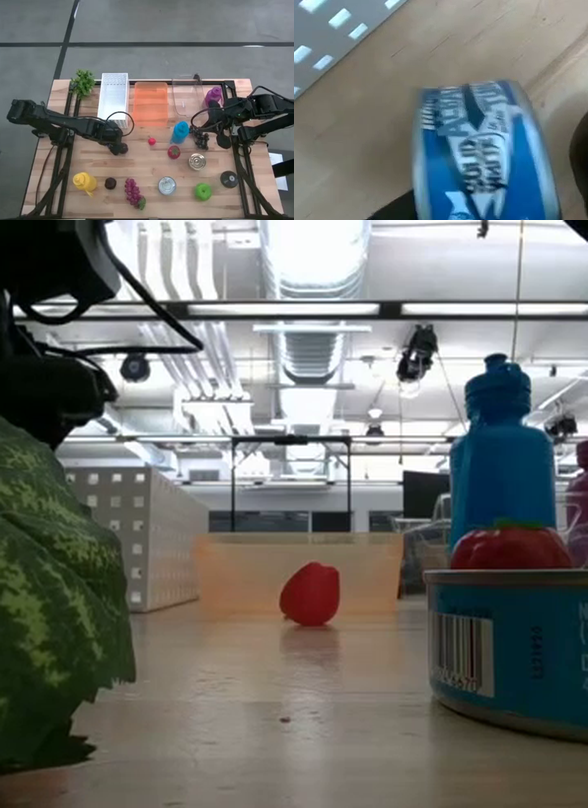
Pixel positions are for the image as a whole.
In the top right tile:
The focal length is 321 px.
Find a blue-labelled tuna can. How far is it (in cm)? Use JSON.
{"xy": [487, 217], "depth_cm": 7.3}
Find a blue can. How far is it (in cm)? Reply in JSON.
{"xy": [485, 178], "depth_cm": 7.4}
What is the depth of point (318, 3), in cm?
10.0
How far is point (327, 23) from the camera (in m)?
0.114
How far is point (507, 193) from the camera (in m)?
0.074
